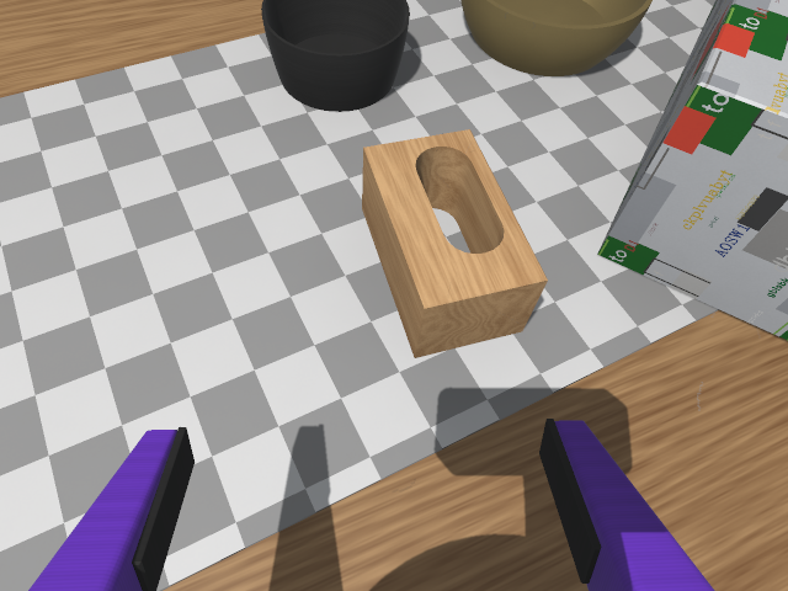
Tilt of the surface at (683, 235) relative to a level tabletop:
90°
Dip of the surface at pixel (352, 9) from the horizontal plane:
81°
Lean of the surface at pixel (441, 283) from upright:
90°
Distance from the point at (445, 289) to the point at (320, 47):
0.180 m
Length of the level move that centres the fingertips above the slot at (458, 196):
0.110 m
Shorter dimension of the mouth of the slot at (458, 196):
0.022 m
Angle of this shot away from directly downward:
32°
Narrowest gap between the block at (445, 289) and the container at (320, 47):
0.056 m
